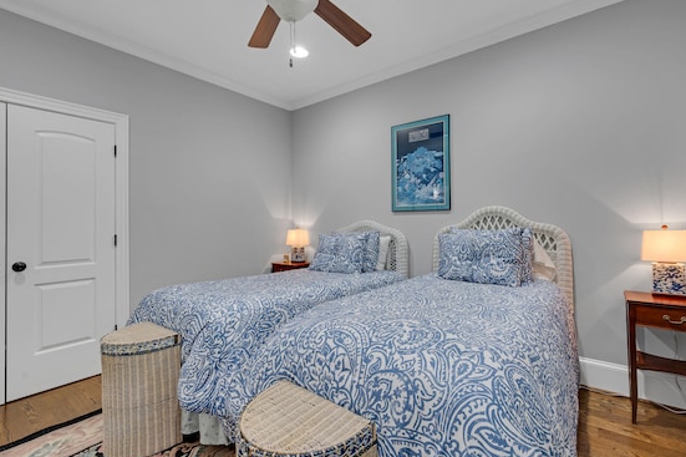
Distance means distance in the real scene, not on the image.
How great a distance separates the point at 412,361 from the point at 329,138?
137 inches

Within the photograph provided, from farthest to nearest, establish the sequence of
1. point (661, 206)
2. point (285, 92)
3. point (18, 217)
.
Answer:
point (285, 92)
point (18, 217)
point (661, 206)

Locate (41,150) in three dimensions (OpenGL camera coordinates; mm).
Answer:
(-2292, 600, -2818)

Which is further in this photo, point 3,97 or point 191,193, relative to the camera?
point 191,193

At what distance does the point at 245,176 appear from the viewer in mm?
4193

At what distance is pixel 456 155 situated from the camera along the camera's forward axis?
3.24m

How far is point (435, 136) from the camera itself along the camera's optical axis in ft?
11.0

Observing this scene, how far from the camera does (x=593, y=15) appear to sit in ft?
8.28

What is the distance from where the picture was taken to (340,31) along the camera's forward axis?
228 centimetres

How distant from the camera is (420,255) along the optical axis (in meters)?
3.51

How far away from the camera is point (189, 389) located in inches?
71.4

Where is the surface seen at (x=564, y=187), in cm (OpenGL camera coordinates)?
(173, 32, -265)

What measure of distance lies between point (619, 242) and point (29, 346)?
4398mm

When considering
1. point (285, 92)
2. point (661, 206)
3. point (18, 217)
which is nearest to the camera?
point (661, 206)

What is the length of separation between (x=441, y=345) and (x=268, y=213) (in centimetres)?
350

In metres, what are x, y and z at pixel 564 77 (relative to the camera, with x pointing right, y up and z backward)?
(1.73, 1.18, -2.66)

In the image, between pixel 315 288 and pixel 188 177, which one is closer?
pixel 315 288

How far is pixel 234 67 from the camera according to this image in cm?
369

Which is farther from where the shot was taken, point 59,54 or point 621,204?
point 59,54

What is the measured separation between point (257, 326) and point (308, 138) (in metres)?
3.08

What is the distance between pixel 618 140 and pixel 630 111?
205 millimetres

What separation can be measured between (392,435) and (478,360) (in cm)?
37

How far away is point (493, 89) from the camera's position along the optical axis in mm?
3013
